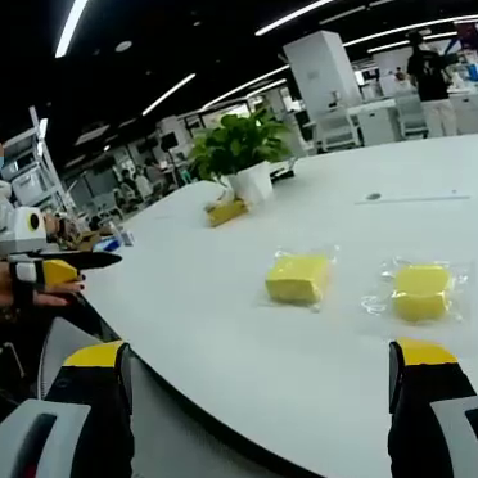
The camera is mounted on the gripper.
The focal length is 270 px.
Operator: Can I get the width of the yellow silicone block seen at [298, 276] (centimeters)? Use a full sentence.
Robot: The yellow silicone block seen at [298, 276] has a width of 9.5 centimeters.
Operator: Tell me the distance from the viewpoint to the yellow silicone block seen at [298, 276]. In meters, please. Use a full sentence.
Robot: From the viewpoint of this photo, the yellow silicone block seen at [298, 276] is 0.398 meters away.
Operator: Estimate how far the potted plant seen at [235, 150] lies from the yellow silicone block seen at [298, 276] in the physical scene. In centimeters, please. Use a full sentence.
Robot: The straight-line distance between the yellow silicone block seen at [298, 276] and the potted plant seen at [235, 150] is 52.7 centimeters.
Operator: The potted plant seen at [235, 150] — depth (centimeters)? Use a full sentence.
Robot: From the lens, the potted plant seen at [235, 150] is about 80.6 centimeters away.
